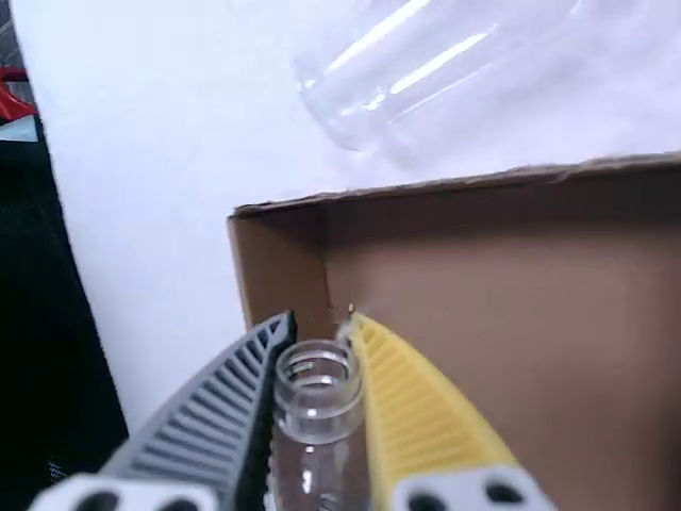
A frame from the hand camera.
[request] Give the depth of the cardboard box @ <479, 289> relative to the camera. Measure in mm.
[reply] about 180 millimeters
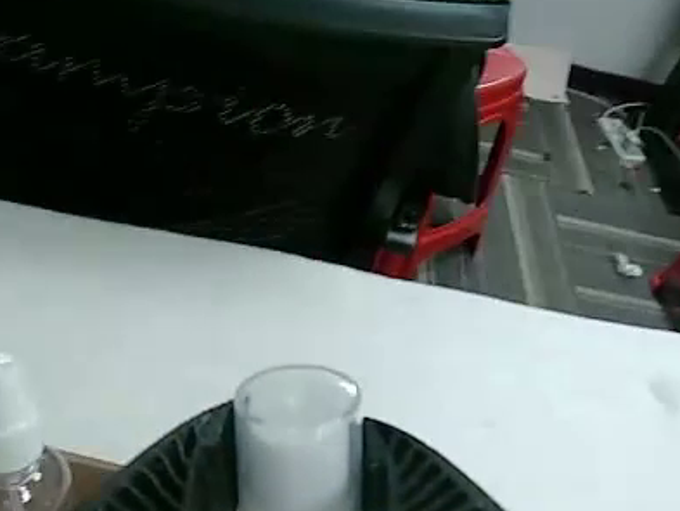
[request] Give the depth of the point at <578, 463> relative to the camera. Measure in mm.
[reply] about 461 millimeters
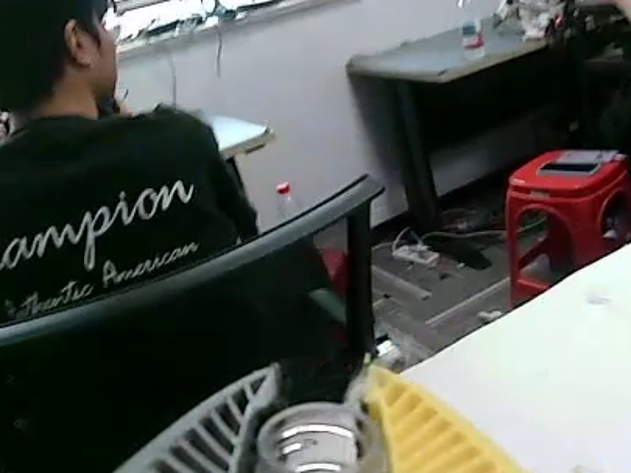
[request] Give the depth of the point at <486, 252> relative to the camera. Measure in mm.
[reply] about 2336 millimeters
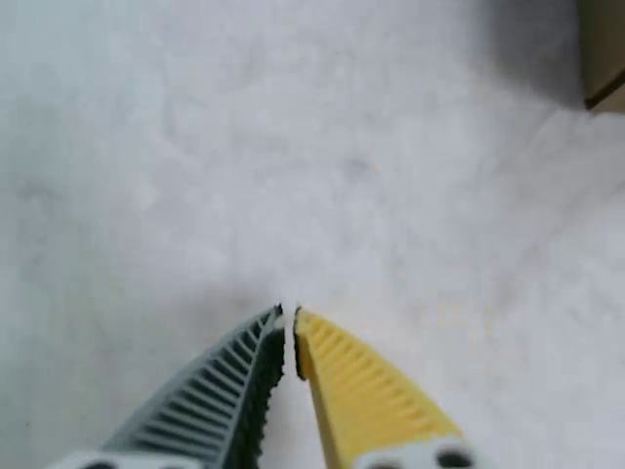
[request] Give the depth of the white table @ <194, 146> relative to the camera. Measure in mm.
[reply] about 162 millimeters
